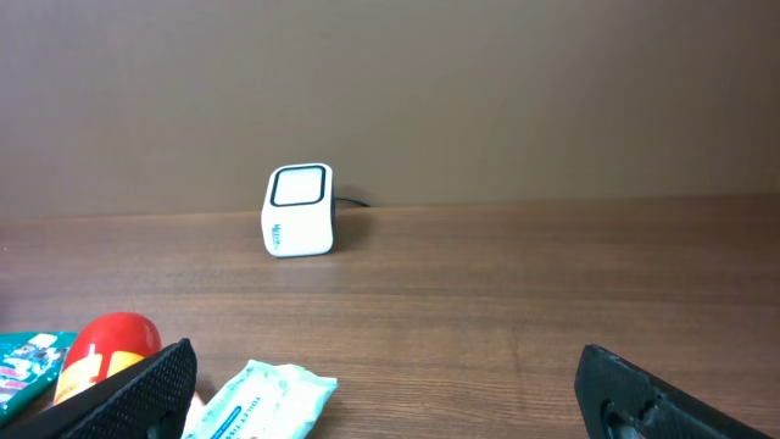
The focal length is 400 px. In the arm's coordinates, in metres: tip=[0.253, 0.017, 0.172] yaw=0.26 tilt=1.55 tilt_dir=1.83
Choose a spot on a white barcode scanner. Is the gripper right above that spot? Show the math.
White barcode scanner: pixel (299, 207)
Spot straight below the gripper: below the image
Error right in the image: about -0.123 m
Error up in the image: about 0.393 m
Image right, in the arm's axes = (cos(yaw), sin(yaw)) = (cos(0.26), sin(0.26)) = (0.966, 0.257)
Image up, in the arm's axes = (-sin(yaw), cos(yaw)) = (-0.257, 0.966)
Move = error right * image right + error up * image up = -0.123 * (0.966, 0.257) + 0.393 * (-0.257, 0.966) = (-0.220, 0.348) m
Goal = tip + move = (0.253, 0.017) + (-0.220, 0.348) = (0.033, 0.365) m
Distance to move = sqrt((-0.220)^2 + 0.348^2) = 0.412 m
Lined up (within 0.02 m)? 0.412 >= 0.02, so no
